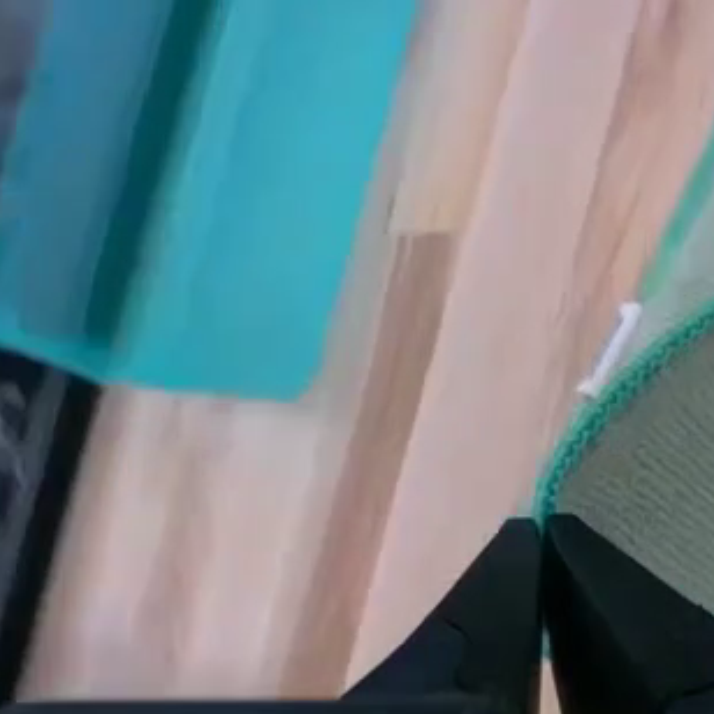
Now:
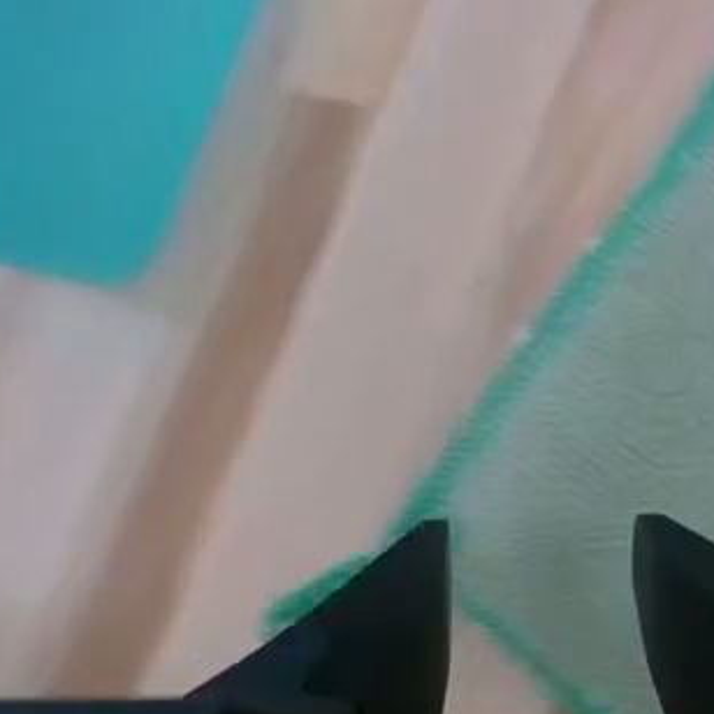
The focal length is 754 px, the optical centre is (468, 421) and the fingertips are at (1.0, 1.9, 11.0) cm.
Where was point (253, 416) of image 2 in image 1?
[395, 489]
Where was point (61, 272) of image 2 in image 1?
[250, 395]
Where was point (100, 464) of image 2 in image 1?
[289, 542]
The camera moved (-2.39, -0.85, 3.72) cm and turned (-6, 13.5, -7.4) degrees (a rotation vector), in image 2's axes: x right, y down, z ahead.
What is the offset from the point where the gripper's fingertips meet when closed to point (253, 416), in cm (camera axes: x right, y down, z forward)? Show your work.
Match in image 1: (395, 489)
Lens distortion: small
With the camera's turn undone = (395, 489) rotated by (6, -13.5, 7.4) degrees = (205, 389)
Disparity in x = 205 − 253 = -48 px
Pixels from centre = 205 − 468 = -263 px
Depth = (focal length × move right − pixels from centre × move ahead) / disparity = (754 × (-2.39) − (-263) × 3.72) / (-48) = (-1802.06 − (-978.36)) / (-48) = -823.7 / (-48) = 17.2 cm
Right of the camera = (x − centre x) × depth / focal length = (253 − 468) × 17.2 / 754 = -4.9 cm
Down from the camera = (y − centre y) × depth / focal length = (416 − 421) × 17.2 / 754 = -0.1 cm
From the fingertips = (right, down, depth) − fingertips = (-4.9, -0.1, 17.2) − (1.0, 1.9, 11.0) = (-5.9, -2.0, 6.2) cm
Is that point where the fingertips would close? no
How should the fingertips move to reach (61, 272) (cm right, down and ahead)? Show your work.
Match in image 1: (250, 395)
Lens distortion: small, but there's too little parallax to triangulate reliably
Estimated depth ≈ 18.8 cm
Right of the camera ≈ -10.3 cm
Down from the camera ≈ -3.8 cm
From the fingertips = (right, down, depth) − fingertips = (-10.3, -3.8, 18.8) − (1.0, 1.9, 11.0) = (-11.3, -5.7, 7.8) cm
Is that point where the fingertips would close? no
